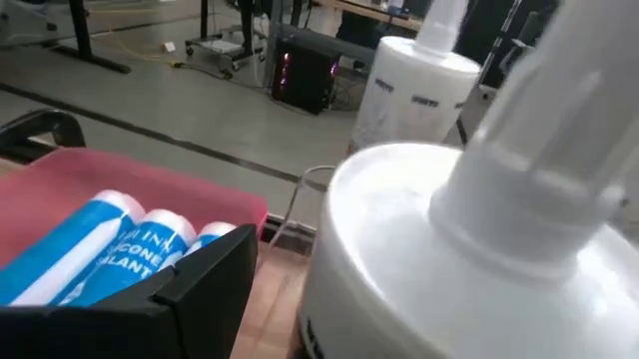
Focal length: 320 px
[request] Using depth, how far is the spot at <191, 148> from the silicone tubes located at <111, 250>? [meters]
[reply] It's about 1.808 meters.
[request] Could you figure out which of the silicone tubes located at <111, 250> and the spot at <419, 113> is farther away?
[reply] My answer is the silicone tubes located at <111, 250>.
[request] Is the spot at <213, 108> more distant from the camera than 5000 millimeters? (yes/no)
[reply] no
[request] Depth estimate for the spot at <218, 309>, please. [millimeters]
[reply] It's about 75 millimeters away.
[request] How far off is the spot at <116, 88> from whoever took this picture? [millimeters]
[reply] Maybe 2304 millimeters.
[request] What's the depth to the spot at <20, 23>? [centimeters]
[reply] I'd estimate 275.2 centimeters.
